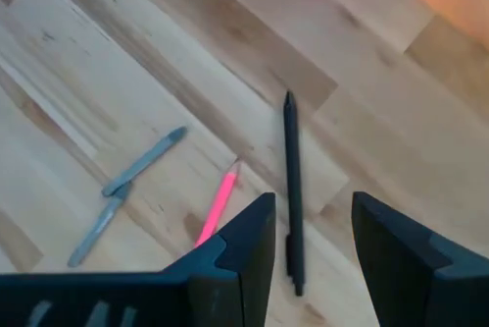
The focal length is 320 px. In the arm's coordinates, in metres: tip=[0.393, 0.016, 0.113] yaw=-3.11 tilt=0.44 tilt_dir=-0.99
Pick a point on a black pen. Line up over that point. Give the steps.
Black pen: at (289, 186)
Where the gripper would land: (343, 179)
Error right in the image ≈ -0.039 m
Error up in the image ≈ -0.005 m
Image right, in the arm's axes = (cos(yaw), sin(yaw)) = (cos(-3.11), sin(-3.11)) = (-1.000, -0.032)
Image up, in the arm's axes = (-sin(yaw), cos(yaw)) = (0.032, -1.000)
Move = error right · image right + error up · image up = -0.039 · (-1.000, -0.032) + (-0.005) · (0.032, -1.000) = (0.039, 0.006) m
Target = tip + move = (0.393, 0.016) + (0.039, 0.006) = (0.432, 0.022) m
Distance to move = √(0.039² + 0.006²) = 0.039 m
Lined up before moving (within 0.02 m)? 0.039 ≥ 0.02, so no
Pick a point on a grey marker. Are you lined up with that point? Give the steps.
Grey marker: at (145, 162)
Where the gripper would land: (343, 179)
Error right in the image ≈ -0.157 m
Error up in the image ≈ 0.011 m
Image right, in the arm's axes = (cos(yaw), sin(yaw)) = (cos(-3.11), sin(-3.11)) = (-1.000, -0.032)
Image up, in the arm's axes = (-sin(yaw), cos(yaw)) = (0.032, -1.000)
Move = error right · image right + error up · image up = -0.157 · (-1.000, -0.032) + 0.011 · (0.032, -1.000) = (0.157, -0.006) m
Target = tip + move = (0.393, 0.016) + (0.157, -0.006) = (0.550, 0.010) m
Distance to move = √(0.157² + (-0.006)²) = 0.157 m
Lined up (within 0.02 m)? 0.157 ≥ 0.02, so no
